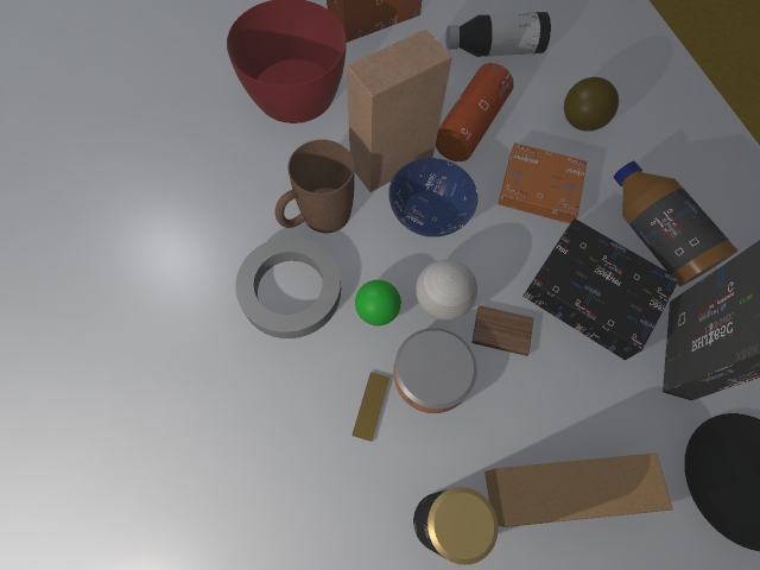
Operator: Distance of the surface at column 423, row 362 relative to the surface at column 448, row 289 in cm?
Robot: About 8.0 centimeters
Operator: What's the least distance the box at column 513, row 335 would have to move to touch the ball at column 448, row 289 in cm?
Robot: About 1.4 centimeters
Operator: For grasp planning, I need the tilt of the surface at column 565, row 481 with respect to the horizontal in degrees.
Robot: About 0°
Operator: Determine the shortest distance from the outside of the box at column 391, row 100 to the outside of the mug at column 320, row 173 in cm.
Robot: About 2.5 centimeters
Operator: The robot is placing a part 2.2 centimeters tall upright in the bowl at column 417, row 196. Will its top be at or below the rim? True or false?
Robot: True
